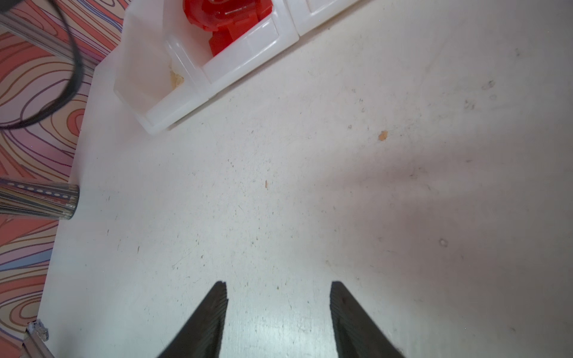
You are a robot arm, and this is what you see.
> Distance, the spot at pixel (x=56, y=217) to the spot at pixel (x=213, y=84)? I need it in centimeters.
About 55.6 cm, straight-line.
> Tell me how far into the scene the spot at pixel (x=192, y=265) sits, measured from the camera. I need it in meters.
Around 0.238 m.
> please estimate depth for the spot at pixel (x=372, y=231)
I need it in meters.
That's 0.145 m.
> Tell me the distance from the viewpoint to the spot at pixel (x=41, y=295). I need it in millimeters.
Estimated at 543 mm.
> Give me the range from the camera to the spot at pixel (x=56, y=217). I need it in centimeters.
48.1 cm, roughly.
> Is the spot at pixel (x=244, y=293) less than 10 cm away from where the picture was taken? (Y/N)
N
